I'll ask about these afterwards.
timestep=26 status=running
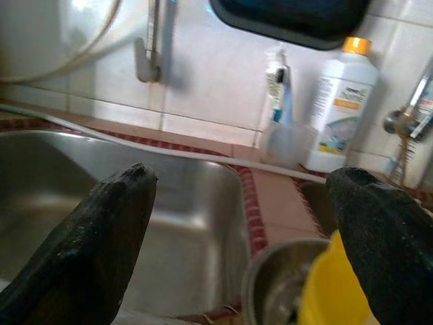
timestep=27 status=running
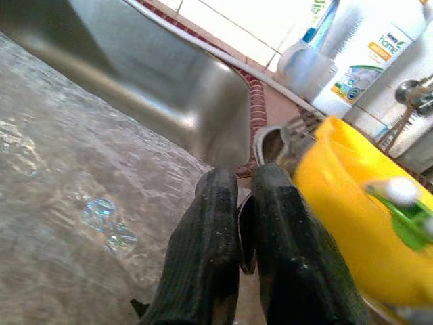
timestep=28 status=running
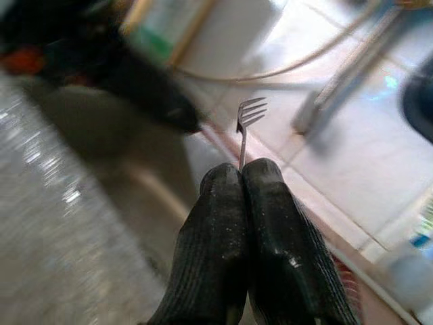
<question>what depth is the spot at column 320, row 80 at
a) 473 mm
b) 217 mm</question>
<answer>a)</answer>
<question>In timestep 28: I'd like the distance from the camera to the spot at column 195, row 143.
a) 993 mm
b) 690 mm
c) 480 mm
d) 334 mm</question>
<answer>c)</answer>
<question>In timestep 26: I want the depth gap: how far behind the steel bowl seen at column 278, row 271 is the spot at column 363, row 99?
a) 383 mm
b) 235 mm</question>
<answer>b)</answer>
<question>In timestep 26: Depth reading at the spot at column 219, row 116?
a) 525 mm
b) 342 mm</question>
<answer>a)</answer>
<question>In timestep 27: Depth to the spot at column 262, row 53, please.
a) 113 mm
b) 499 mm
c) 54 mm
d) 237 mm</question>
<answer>b)</answer>
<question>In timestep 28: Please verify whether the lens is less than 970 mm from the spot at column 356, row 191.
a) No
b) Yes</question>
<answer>b)</answer>
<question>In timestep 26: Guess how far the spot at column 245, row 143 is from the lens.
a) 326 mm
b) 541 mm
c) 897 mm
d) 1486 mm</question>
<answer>b)</answer>
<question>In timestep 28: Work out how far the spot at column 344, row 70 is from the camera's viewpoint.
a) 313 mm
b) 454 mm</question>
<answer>b)</answer>
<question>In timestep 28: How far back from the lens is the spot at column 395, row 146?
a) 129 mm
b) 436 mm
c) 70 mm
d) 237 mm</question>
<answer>b)</answer>
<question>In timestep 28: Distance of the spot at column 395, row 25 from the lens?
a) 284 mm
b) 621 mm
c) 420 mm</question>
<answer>c)</answer>
